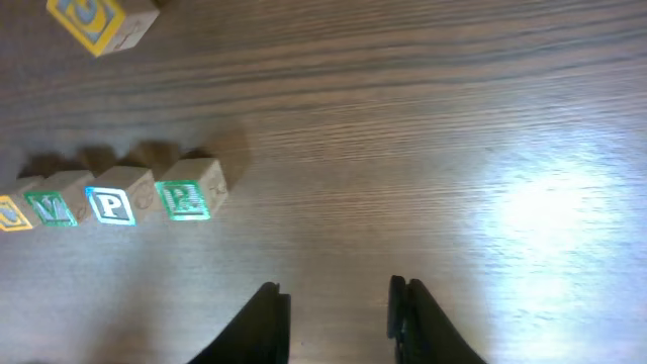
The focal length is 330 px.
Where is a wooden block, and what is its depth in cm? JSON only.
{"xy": [192, 186], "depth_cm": 20.5}
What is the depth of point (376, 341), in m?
0.30
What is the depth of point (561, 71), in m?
0.17
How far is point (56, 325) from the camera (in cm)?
36.5
